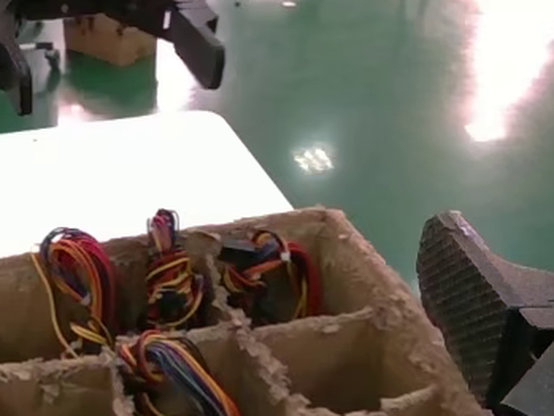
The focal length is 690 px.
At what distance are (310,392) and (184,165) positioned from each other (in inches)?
25.63

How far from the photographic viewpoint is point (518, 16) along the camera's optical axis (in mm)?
4239

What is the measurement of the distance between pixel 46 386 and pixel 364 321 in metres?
0.21

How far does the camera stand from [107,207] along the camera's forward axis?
98.0 centimetres

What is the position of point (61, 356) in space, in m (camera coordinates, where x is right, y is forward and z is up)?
(-0.161, 0.500, -0.111)

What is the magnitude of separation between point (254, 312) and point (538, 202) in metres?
2.37

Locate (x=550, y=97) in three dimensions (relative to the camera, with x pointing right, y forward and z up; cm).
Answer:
(120.9, 339.1, 50.3)

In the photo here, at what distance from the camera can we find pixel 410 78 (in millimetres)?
3476

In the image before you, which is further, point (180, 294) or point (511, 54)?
point (511, 54)

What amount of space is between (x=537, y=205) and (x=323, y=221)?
2.30m

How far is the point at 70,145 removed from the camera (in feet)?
3.67

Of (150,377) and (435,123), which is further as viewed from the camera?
(435,123)

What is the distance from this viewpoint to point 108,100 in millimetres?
3151

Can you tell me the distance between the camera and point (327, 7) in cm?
420.2

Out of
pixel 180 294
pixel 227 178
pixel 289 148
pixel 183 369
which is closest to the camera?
pixel 183 369

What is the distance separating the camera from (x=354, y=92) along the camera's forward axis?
10.874 ft

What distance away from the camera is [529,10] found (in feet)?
14.26

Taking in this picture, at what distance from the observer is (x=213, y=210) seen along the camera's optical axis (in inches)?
39.18

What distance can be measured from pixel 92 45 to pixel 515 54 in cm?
216.8

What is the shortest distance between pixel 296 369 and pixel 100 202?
0.59 m

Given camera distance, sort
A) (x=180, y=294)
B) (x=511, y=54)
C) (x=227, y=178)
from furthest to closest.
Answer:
1. (x=511, y=54)
2. (x=227, y=178)
3. (x=180, y=294)

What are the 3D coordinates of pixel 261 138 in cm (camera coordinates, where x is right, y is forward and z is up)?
(-7.6, 291.1, 28.7)
